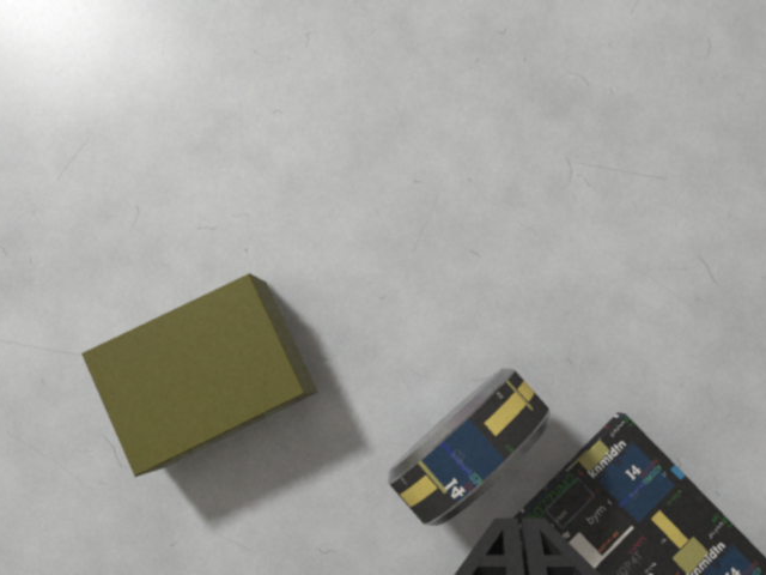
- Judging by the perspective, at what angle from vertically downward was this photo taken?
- Roughly 8°
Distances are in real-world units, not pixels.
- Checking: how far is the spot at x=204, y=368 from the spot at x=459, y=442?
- Roughly 0.14 m
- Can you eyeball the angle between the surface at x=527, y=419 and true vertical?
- Roughly 46°
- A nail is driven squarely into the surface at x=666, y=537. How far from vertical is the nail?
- Roughly 0°
